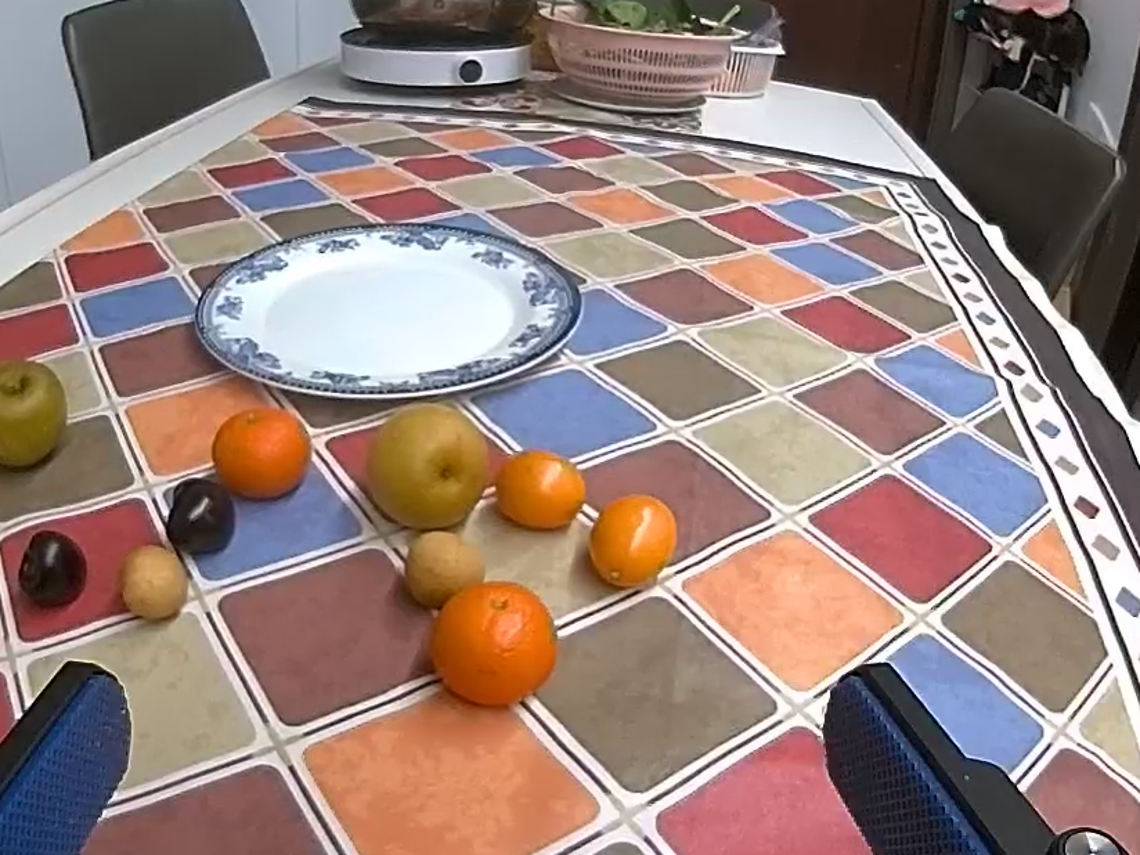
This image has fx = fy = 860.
- If the robot picked up the orange near (490, 634) and carried it over to the blue-and-white plate near (367, 309), would it move up or down in the image?
1. up 2. down
- 1
- Is the orange near (490, 634) narrow enough for the robot's fingers, which open to 8 centimetres?
1. Yes 2. No
- 1
- Which way, right or left, should the blue-and-white plate near (367, 309) be shifted to be centred horizontally in the image?
1. left 2. right
- 2
